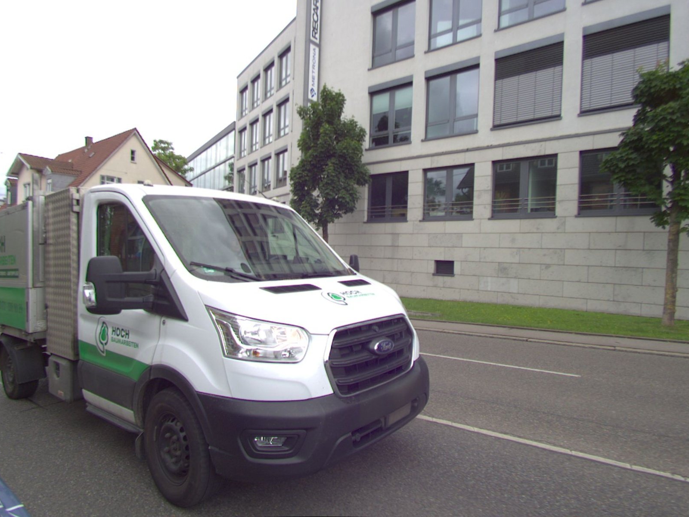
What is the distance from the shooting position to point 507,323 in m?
11.4

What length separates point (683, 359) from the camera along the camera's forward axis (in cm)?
775

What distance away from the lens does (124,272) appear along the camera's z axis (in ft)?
10.8

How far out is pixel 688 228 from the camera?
10495mm

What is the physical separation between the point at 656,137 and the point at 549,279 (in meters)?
5.47

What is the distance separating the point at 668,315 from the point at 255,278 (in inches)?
518

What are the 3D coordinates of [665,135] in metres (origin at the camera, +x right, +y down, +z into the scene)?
(7.02, -2.63, 9.87)

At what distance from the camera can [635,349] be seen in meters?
8.30

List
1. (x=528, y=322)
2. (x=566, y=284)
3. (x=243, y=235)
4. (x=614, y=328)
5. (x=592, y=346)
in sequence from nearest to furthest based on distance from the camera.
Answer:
(x=243, y=235) < (x=592, y=346) < (x=614, y=328) < (x=528, y=322) < (x=566, y=284)

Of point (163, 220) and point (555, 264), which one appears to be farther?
point (555, 264)

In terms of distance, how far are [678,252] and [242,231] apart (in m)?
10.6

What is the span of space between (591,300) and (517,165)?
569 centimetres

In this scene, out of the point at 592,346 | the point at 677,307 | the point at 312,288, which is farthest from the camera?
the point at 677,307

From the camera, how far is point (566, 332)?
10.2 metres

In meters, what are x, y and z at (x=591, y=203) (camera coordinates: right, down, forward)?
(7.67, -1.66, 13.89)

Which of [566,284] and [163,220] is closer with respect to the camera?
[163,220]

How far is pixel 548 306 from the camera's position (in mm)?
14316

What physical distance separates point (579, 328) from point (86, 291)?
35.6 feet

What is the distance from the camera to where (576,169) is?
13922 millimetres

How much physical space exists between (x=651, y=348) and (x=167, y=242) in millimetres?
8711

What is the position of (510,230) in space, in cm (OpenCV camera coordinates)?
(564, -92, 1510)

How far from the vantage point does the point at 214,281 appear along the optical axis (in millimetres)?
3445

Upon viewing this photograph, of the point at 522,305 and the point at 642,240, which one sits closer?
the point at 642,240
